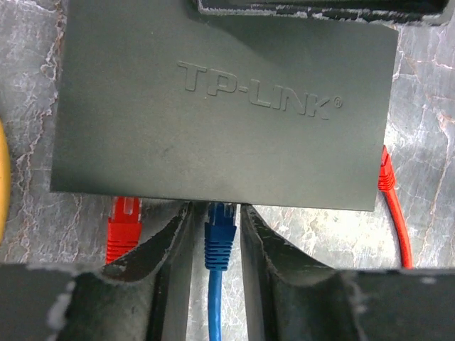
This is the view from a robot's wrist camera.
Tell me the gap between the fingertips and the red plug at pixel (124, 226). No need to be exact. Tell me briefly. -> Close to 4 cm.
